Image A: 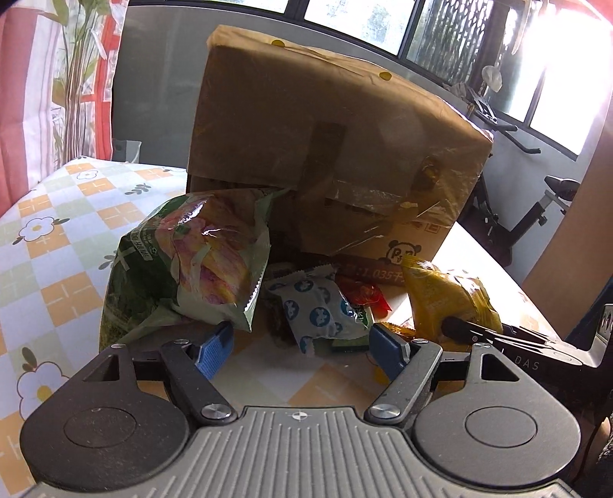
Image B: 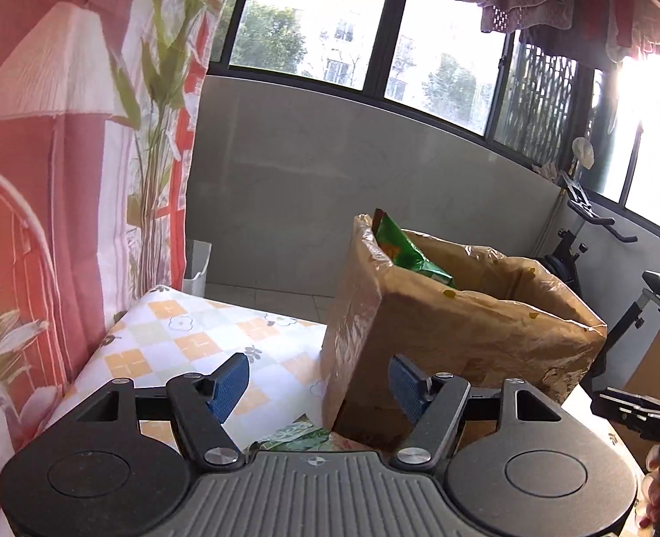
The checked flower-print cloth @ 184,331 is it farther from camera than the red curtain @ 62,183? yep
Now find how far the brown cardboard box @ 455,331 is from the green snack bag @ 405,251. around 114 mm
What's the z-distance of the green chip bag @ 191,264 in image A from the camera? around 150 mm
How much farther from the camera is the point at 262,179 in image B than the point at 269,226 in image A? 1120 mm
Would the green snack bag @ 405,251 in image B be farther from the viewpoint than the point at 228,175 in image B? nope
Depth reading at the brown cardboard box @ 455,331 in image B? around 249 mm
